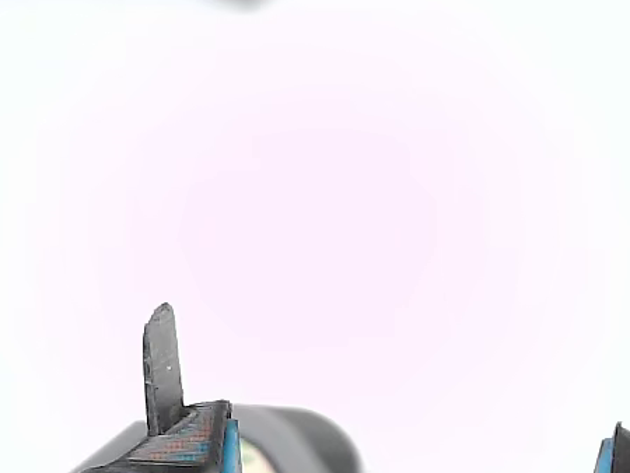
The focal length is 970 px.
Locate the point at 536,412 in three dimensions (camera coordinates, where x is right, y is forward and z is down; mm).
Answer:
(74, 311, 58)

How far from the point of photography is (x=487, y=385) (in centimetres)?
31.9

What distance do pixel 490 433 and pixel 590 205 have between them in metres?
0.084

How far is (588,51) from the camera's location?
0.325m

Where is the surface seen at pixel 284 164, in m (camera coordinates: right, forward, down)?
(-0.011, 0.360, -0.027)

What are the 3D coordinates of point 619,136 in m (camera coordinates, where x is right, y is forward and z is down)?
(0.104, 0.316, -0.035)

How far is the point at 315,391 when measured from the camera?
34.0 cm

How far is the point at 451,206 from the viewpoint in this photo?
33.4 centimetres

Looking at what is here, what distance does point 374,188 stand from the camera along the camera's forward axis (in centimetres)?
34.6

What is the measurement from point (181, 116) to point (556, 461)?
0.196 meters

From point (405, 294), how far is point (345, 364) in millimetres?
32

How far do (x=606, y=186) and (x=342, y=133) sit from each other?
99 mm

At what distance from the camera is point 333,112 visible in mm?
357

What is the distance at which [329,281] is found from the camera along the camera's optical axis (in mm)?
346

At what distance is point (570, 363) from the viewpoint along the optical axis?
0.310 metres

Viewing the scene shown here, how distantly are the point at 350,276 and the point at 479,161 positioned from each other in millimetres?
61

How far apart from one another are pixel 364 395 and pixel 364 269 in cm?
4.4

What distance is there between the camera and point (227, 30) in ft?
1.247
